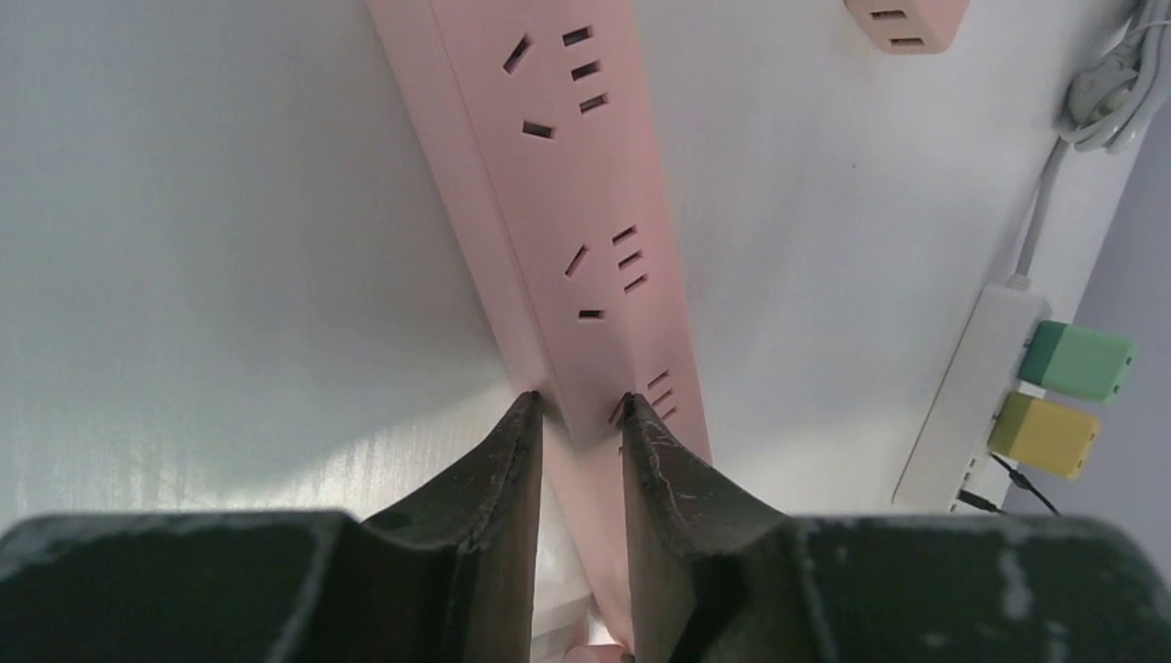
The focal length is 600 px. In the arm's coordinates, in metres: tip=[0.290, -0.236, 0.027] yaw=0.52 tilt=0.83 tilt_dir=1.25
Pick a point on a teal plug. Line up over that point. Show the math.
Teal plug: pixel (1079, 359)
Going straight down, the gripper lands at: (582, 404)
Gap right in the image ≈ 0.351 m
Gap up in the image ≈ -0.071 m (measured in the arm's xy plane; from this camera angle, the point appears above the landing spot)
Image right, in the arm's axes = (cos(yaw), sin(yaw)) = (cos(0.52), sin(0.52)) = (0.868, 0.497)
Image up, in the arm's axes = (-sin(yaw), cos(yaw)) = (-0.497, 0.868)
Move = gap right × image right + gap up × image up = 0.351 × (0.868, 0.497) + (-0.071) × (-0.497, 0.868) = (0.340, 0.113) m
New position = tip + move = (0.290, -0.236) + (0.340, 0.113) = (0.630, -0.123) m
Length of the move = √(0.340² + 0.113²) = 0.358 m
Lined up before the move (within 0.02 m)? 0.358 ≥ 0.02, so no
